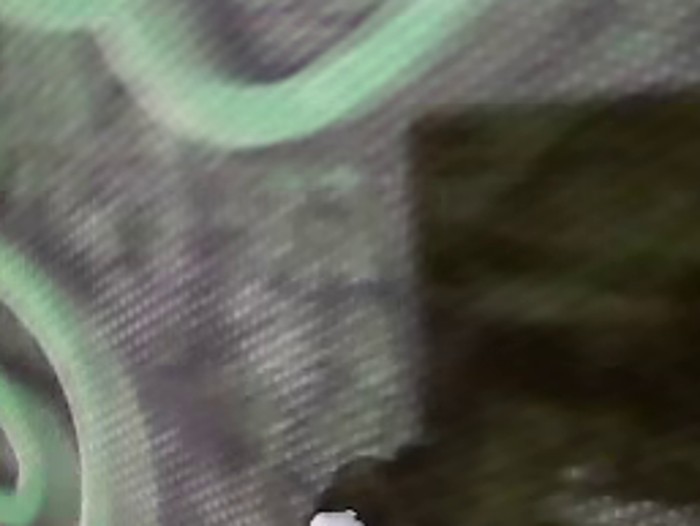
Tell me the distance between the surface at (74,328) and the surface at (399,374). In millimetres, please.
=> About 53 millimeters, straight-line.
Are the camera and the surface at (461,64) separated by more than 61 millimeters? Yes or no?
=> Yes
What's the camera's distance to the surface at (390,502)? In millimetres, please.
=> 131 millimeters.
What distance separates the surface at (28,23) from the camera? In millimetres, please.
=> About 128 millimeters.
